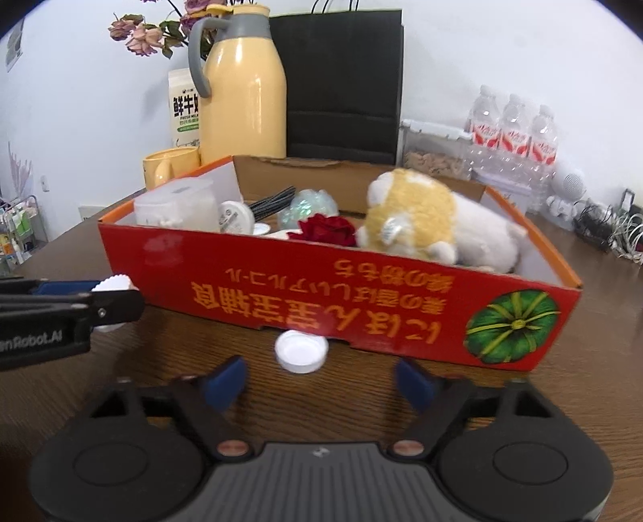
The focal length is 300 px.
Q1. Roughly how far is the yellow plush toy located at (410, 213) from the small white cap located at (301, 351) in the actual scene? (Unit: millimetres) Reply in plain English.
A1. As the crow flies, the yellow plush toy located at (410, 213) to the small white cap located at (301, 351) is 98 mm.

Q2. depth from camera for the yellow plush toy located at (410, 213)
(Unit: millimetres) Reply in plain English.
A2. The scene depth at the yellow plush toy located at (410, 213) is 144 mm.

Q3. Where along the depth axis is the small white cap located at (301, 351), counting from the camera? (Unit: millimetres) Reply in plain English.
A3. The depth of the small white cap located at (301, 351) is 171 mm.

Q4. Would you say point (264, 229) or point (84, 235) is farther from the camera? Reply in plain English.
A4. Of the pair point (264, 229) and point (84, 235), the one farther out is point (84, 235).

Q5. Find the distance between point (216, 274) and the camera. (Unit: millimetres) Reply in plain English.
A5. From the viewpoint of this photo, point (216, 274) is 170 mm away.

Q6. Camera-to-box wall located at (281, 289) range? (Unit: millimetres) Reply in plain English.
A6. By my estimate, the box wall located at (281, 289) is 165 mm from the camera.

